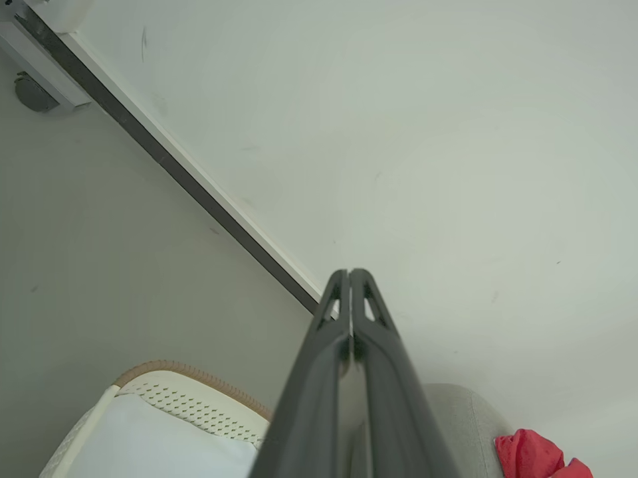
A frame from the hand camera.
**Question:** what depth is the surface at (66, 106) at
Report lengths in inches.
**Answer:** 21.7 in.

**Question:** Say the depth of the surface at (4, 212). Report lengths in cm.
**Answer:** 46.9 cm.

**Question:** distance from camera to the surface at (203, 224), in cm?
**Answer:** 75.4 cm.

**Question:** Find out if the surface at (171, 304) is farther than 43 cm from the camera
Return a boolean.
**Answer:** True

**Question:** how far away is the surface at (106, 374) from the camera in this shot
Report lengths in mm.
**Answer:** 464 mm.

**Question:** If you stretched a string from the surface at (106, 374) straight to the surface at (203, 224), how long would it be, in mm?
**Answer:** 371 mm.

